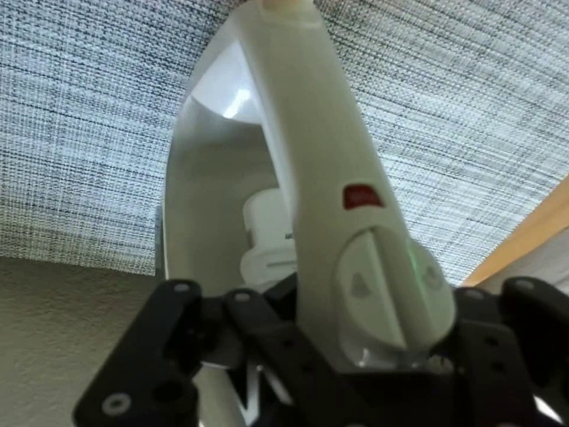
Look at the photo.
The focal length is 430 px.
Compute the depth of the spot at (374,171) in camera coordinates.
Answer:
roughly 5.6 inches
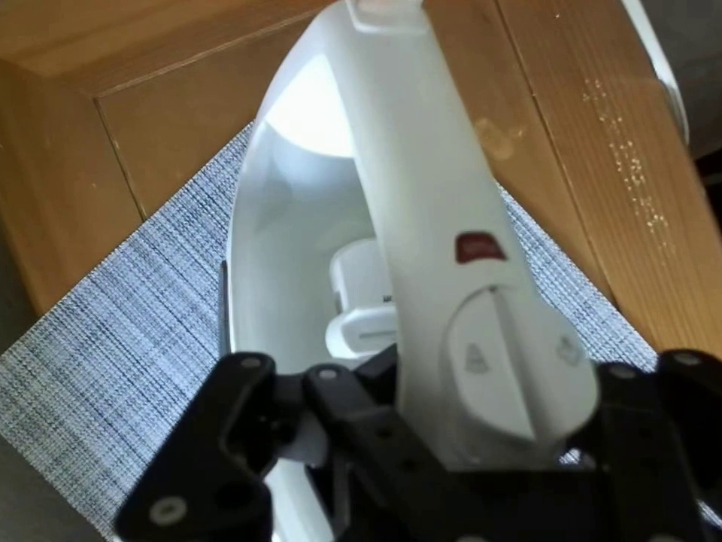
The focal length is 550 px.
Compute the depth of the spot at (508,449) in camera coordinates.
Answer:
roughly 4.2 inches
